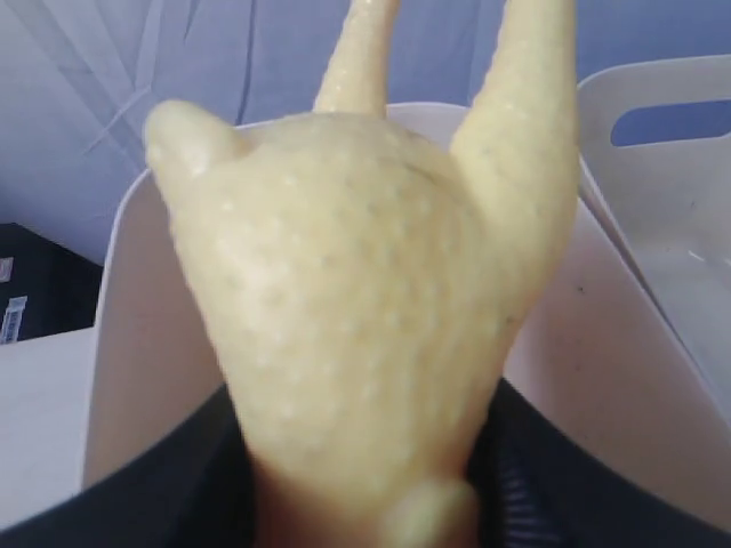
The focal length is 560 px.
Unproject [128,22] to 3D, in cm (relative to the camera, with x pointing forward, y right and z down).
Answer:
(36.2, -15.0, -14.4)

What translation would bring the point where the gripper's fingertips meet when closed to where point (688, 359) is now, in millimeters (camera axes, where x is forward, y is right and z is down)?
(53, 97, 2)

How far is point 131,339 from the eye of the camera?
195 mm

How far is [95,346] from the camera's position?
0.177 metres

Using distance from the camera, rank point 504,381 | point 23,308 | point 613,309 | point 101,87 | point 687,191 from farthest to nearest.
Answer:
point 23,308 → point 101,87 → point 687,191 → point 613,309 → point 504,381

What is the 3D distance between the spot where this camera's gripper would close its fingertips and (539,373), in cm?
16.2

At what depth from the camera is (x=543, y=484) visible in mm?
73

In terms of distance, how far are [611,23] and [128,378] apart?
420mm

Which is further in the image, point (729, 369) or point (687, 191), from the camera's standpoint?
point (687, 191)

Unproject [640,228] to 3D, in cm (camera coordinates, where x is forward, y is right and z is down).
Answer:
(37.2, 18.1, -1.3)

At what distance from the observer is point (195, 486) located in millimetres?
70

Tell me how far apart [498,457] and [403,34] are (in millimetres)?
362

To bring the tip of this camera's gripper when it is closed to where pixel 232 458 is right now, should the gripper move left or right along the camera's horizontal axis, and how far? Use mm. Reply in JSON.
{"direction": "left", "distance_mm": 21}

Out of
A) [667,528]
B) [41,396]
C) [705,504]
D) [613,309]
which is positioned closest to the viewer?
[667,528]

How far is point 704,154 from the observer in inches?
13.43

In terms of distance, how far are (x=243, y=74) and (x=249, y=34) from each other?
0.103 feet

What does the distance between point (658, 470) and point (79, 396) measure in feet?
0.962

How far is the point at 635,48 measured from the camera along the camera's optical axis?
1.492 feet

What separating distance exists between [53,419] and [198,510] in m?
0.295

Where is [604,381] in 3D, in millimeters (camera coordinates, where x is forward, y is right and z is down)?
(212, 90, 50)

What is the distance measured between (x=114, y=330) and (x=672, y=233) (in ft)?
1.131

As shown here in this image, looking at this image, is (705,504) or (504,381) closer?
(504,381)

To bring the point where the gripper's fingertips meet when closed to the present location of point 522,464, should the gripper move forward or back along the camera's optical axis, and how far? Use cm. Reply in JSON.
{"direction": "back", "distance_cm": 4.0}

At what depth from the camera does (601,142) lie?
315 millimetres

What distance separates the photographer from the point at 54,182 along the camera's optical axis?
46.7cm

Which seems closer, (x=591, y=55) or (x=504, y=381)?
(x=504, y=381)

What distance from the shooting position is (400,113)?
0.268m
